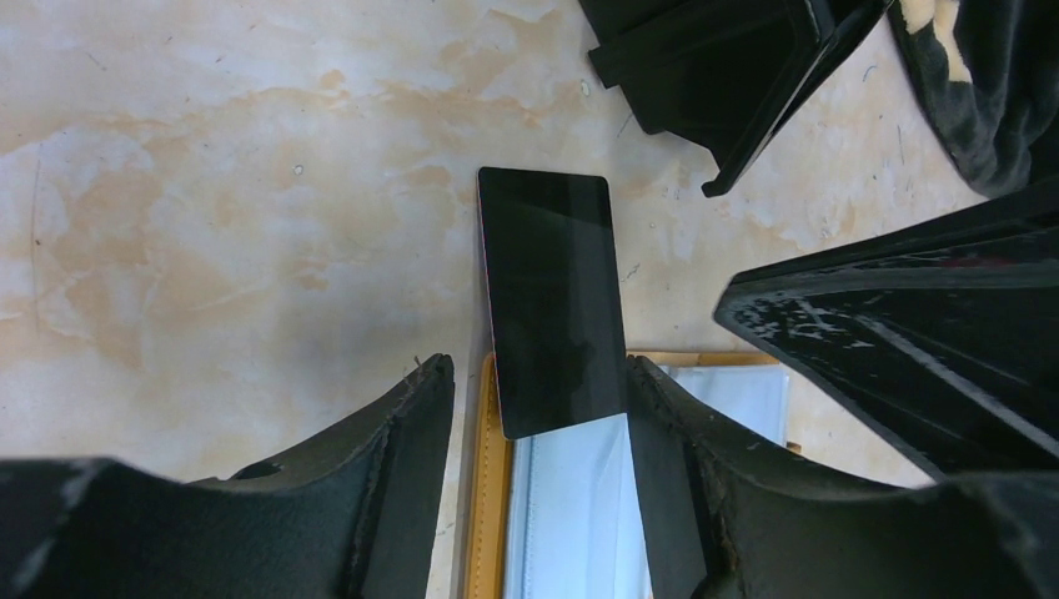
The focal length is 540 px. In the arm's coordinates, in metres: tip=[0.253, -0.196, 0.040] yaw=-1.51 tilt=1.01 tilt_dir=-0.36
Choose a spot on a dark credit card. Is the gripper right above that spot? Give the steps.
Dark credit card: pixel (550, 287)
Spot straight below the gripper: (497, 362)
Offset right in the picture ~ 0.021 m
Offset up in the picture ~ 0.024 m
Picture right, in the arm's axes = (cos(yaw), sin(yaw)) = (cos(-1.51), sin(-1.51)) = (0.061, -0.998)
Picture up, in the arm's axes = (-sin(yaw), cos(yaw)) = (0.998, 0.061)
Move = offset right * picture right + offset up * picture up = 0.021 * (0.061, -0.998) + 0.024 * (0.998, 0.061) = (0.025, -0.019) m
Goal = tip + move = (0.253, -0.196) + (0.025, -0.019) = (0.278, -0.215) m
Length of the move = sqrt(0.025**2 + (-0.019)**2) = 0.031 m
Lined up (within 0.02 m)? 0.031 >= 0.02, so no
